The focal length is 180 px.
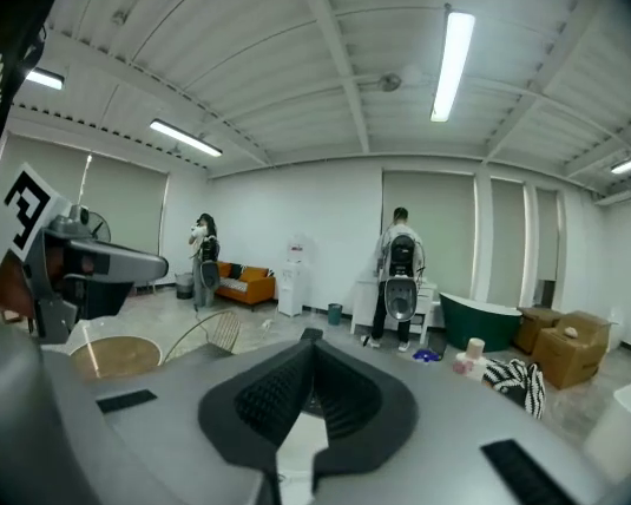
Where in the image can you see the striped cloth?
(523,380)

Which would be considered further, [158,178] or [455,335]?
[158,178]

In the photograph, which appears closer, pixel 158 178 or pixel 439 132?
pixel 439 132

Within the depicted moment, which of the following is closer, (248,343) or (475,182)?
(248,343)

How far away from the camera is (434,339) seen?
1949mm

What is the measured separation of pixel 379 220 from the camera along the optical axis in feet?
8.66

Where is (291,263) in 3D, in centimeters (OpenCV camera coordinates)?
(-36.4, 17.3, 273.0)

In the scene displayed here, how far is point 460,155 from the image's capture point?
6.396ft

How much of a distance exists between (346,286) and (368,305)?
2.101 feet

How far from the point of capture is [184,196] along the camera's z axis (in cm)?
345.4

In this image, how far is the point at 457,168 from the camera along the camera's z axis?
7.207 ft

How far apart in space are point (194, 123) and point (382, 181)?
3028 millimetres

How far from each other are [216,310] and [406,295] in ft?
8.72

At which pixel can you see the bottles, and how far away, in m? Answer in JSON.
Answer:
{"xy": [473, 355], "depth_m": 0.237}

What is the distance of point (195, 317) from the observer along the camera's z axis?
2.16 m

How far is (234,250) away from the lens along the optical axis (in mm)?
3633

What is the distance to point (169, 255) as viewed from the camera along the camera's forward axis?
3248 mm

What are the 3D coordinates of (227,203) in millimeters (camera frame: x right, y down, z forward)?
(-2004, -1113, 3744)

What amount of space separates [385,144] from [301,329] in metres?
2.93
